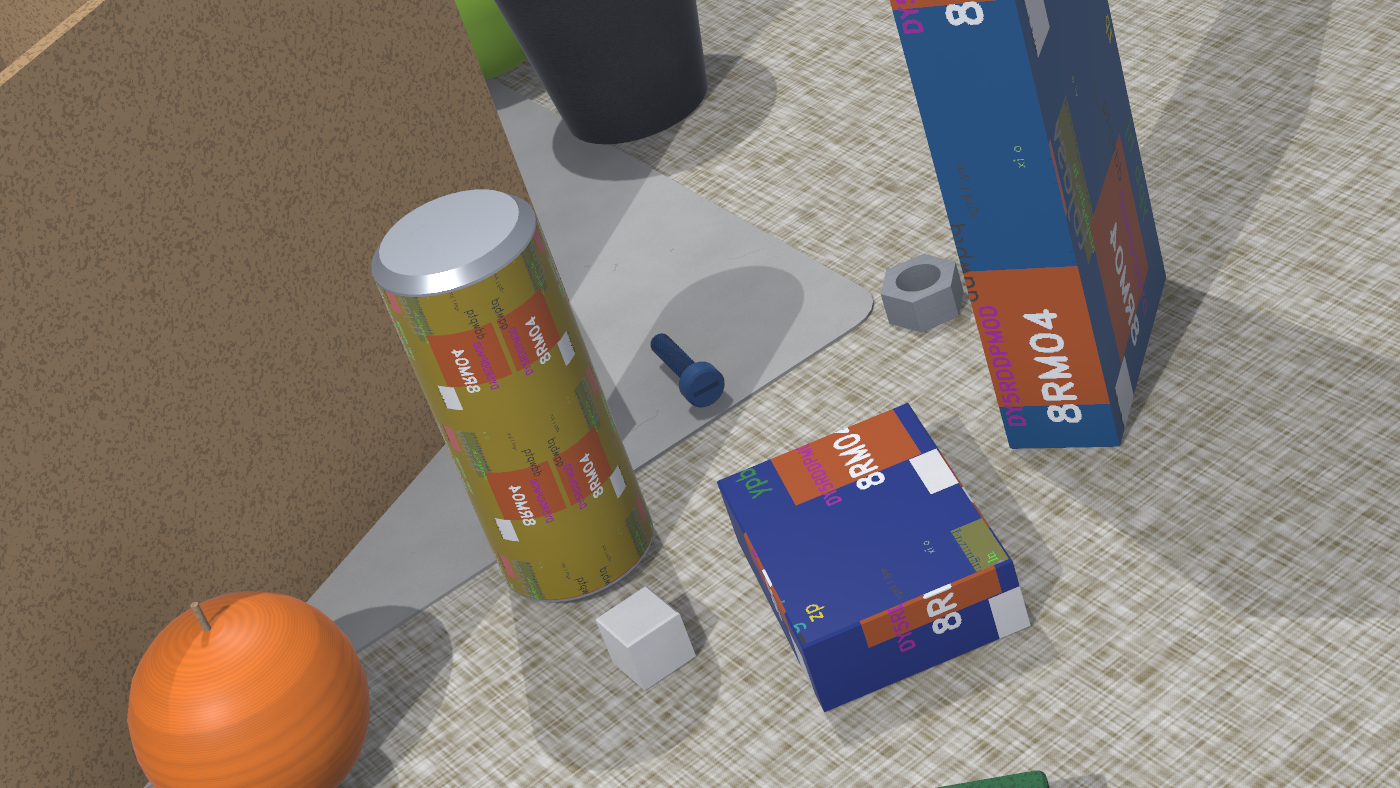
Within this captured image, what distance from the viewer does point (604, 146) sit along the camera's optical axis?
106.0 centimetres

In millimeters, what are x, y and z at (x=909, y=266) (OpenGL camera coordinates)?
(75, 46, -902)

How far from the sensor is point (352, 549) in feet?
2.892

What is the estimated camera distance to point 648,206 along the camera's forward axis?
1.010 m

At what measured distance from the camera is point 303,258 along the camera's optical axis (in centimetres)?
84.4

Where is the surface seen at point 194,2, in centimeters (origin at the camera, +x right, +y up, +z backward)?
(-15.9, 12.3, -79.0)

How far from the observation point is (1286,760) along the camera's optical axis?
2.247 ft

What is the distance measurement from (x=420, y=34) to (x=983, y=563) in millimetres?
289

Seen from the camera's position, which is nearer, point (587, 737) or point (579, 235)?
point (587, 737)

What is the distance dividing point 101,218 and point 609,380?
219 millimetres

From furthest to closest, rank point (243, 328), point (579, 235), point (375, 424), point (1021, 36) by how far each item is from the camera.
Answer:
point (579, 235) → point (375, 424) → point (243, 328) → point (1021, 36)

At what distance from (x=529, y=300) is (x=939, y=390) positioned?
6.69 inches

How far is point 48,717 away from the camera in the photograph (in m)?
0.773

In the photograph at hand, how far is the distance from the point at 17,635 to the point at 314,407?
14.1cm

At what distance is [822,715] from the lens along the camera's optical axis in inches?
29.54

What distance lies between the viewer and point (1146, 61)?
994 mm

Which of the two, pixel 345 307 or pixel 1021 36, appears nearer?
pixel 1021 36
